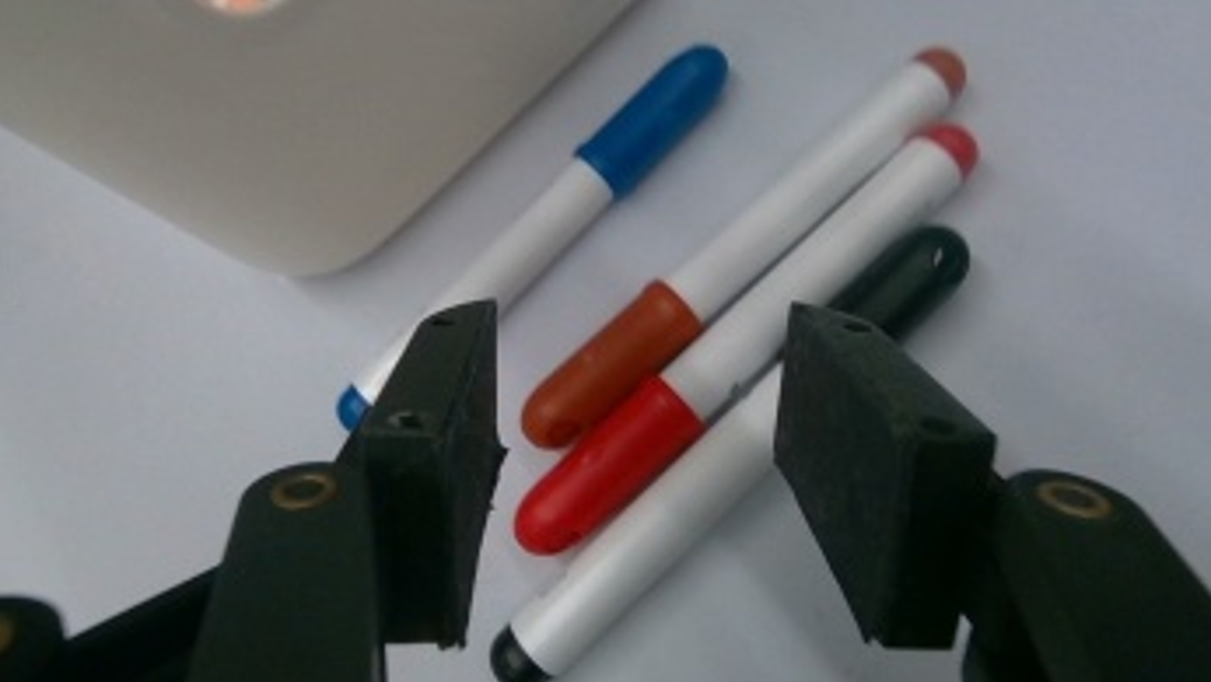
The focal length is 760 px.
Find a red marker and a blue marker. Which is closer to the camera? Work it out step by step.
Red marker: pixel (656, 421), depth ≈ 16.7 cm
Blue marker: pixel (673, 103), depth ≈ 19.7 cm
Depths: 16.7 < 19.7
Closer: red marker
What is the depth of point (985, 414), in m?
0.16
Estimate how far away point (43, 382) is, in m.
0.24
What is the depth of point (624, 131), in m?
0.20
